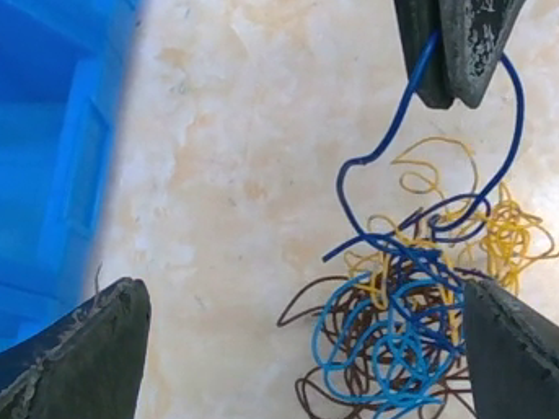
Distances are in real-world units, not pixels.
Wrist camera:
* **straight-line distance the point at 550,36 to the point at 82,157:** 28.3 cm.
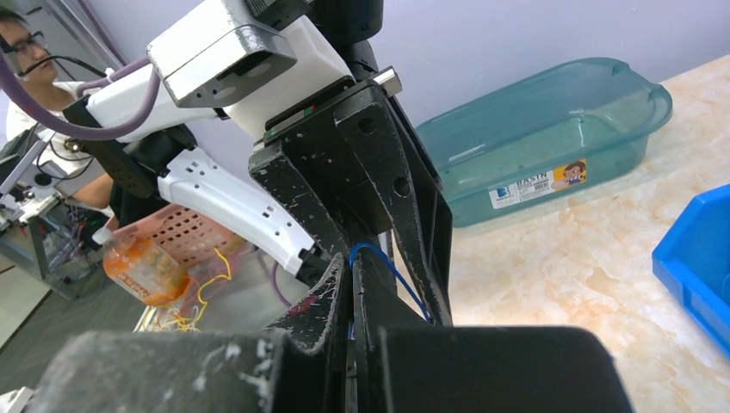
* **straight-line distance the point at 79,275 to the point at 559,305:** 384.7 cm.
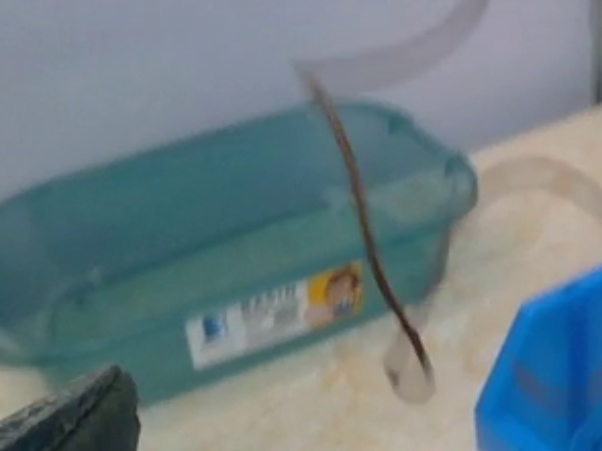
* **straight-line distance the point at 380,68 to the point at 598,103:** 28.0 cm.
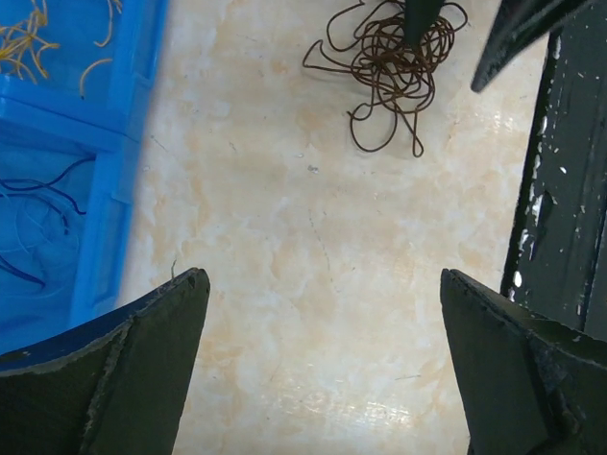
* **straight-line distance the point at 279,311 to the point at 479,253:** 16.5 cm.
